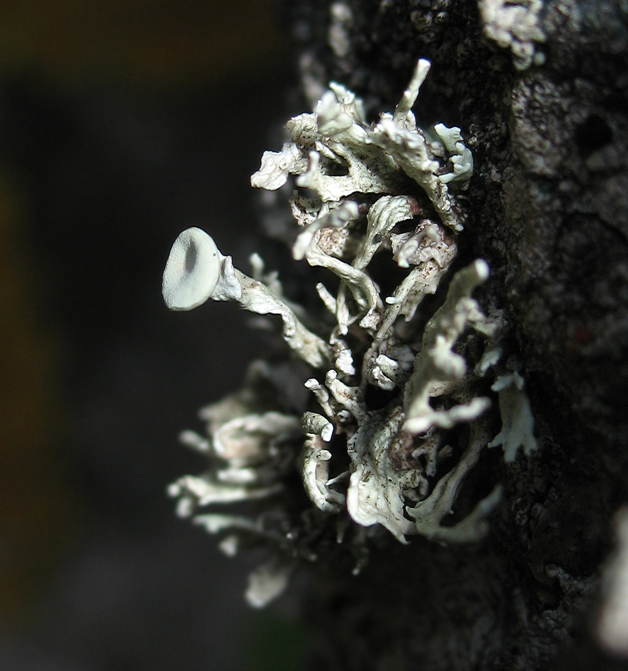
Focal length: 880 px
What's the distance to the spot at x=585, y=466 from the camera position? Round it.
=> 5 centimeters
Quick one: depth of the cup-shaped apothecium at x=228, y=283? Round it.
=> 5 centimeters
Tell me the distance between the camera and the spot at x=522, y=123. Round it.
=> 5 centimeters
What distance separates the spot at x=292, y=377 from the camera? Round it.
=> 7 centimeters
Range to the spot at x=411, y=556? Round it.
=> 7 centimeters
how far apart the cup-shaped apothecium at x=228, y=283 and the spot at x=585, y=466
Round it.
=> 2 centimeters
